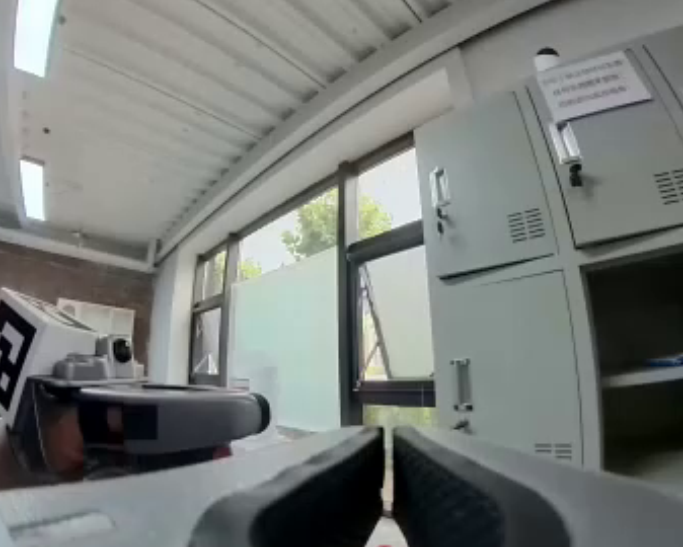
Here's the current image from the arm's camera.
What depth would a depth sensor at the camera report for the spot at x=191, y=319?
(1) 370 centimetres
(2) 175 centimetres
1
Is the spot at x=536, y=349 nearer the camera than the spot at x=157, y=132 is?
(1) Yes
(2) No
1
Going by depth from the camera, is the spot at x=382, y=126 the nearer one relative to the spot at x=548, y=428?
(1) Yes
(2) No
2
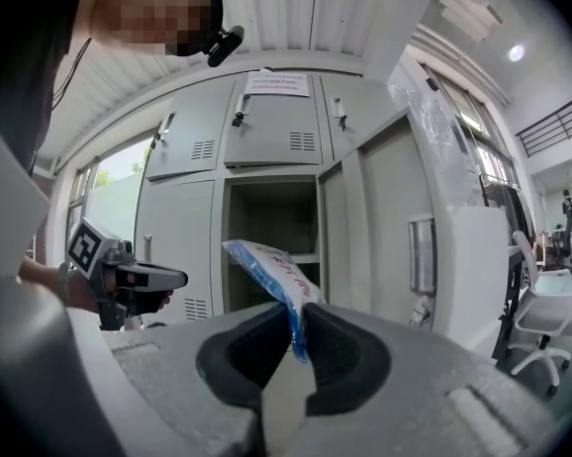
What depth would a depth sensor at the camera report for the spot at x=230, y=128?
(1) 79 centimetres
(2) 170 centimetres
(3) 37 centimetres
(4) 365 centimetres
3
